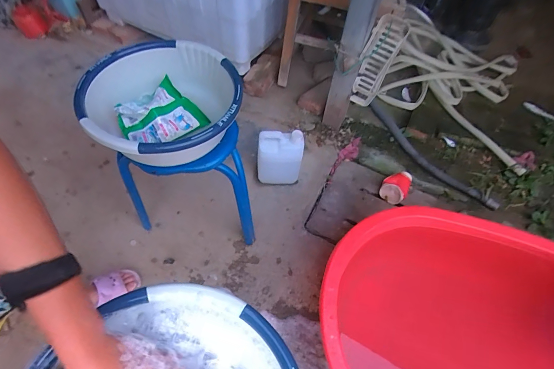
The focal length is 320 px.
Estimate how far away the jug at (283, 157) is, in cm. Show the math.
Edge pixels: (280, 131), (280, 184)
Actual span ~ 19.1 cm
Apparent span = 184 - 131 = 53 px
Distance from the camera = focal length * actual span / apparent span = 320 * 19.1 / 53 = 115.3 cm
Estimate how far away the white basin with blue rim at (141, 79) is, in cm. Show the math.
Edge pixels: (73, 102), (242, 102)
Actual span ~ 39.0 cm
Apparent span = 242 - 73 = 169 px
Distance from the camera = focal length * actual span / apparent span = 320 * 39.0 / 169 = 73.8 cm
